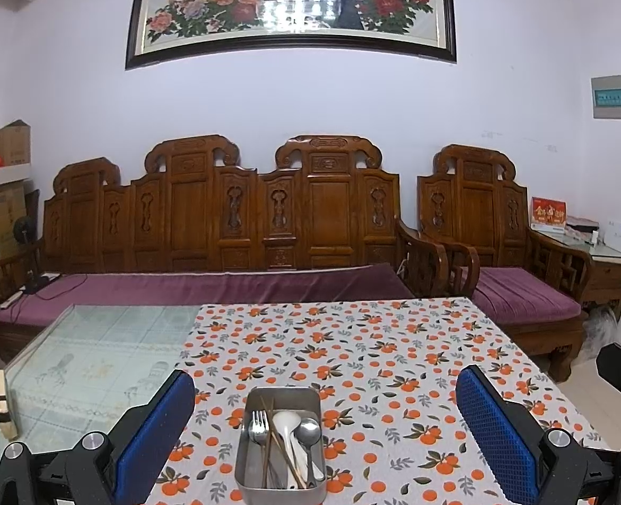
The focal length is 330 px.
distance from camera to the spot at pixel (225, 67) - 1.46 meters
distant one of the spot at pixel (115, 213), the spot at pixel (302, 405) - the spot at pixel (115, 213)
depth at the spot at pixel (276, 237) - 1.58 meters
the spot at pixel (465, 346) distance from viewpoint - 0.71 meters
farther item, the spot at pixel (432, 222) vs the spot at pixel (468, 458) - the spot at pixel (432, 222)
